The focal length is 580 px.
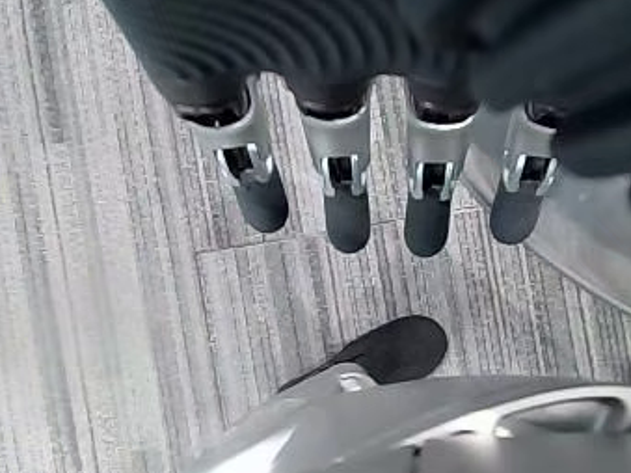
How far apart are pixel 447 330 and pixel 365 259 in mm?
103

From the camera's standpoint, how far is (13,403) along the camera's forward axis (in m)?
0.547

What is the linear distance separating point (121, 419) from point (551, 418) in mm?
494

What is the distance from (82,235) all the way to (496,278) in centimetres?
38.2

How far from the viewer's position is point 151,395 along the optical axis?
540 millimetres

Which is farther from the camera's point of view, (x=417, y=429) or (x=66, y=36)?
(x=66, y=36)

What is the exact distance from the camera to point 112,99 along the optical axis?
0.582m

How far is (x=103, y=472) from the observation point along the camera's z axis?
1.749 feet

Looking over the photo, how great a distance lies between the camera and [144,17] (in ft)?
0.311

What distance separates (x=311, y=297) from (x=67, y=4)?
13.51 inches

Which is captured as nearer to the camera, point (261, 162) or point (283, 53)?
point (283, 53)

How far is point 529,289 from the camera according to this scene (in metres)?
0.537

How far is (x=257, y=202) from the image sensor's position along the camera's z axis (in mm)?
182

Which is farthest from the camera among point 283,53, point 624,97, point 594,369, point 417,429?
point 594,369

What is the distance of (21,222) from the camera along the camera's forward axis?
57.2 cm

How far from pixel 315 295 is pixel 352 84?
1.425ft

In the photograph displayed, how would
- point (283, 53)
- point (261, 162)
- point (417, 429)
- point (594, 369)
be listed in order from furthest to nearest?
point (594, 369) → point (261, 162) → point (417, 429) → point (283, 53)

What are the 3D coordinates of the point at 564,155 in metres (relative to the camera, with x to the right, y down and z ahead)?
(0.036, -0.012, 0.082)

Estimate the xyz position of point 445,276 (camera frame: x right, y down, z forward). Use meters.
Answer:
(0.124, 0.038, 0.543)

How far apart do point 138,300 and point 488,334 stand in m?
0.325

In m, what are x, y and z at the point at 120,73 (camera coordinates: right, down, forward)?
(-0.173, -0.144, 0.585)

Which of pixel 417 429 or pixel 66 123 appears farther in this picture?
pixel 66 123

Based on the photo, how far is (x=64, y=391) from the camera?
546 millimetres
